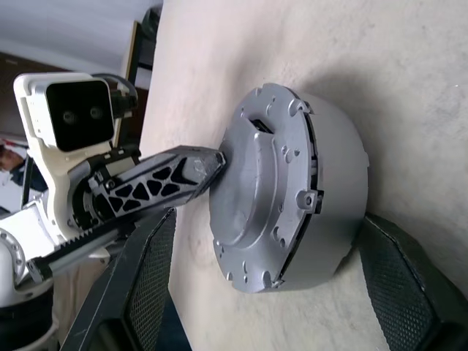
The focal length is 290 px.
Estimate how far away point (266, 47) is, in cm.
19.2
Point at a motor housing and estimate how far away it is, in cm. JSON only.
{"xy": [338, 192], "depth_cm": 8.4}
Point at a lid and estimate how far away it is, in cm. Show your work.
Position in the image: (253, 183)
Edges: (263, 86), (263, 289)
Apparent size = 289 − 86 = 203 px
True size ≈ 7.7 cm
Distance from the camera = focal length × true size ÷ apparent size = 290 × 7.7 ÷ 203 = 11.0 cm
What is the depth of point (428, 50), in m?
0.092
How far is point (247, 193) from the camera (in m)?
0.108
